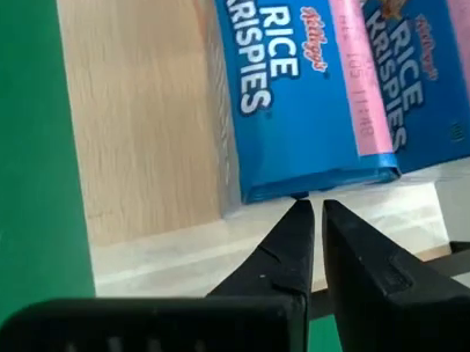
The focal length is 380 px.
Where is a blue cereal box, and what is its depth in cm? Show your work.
Pixel: (311, 137)
Opposite edges: (227, 76), (371, 56)
Apparent span = sqrt((371 - 227)^2 + (76 - 56)^2) = 145 px
Real span: about 3.7 cm
Depth = focal length * real span / apparent span = 380 * 3.7 / 145 = 9.7 cm
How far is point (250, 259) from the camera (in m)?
0.07
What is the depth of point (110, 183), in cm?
19.5
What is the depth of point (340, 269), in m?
0.08
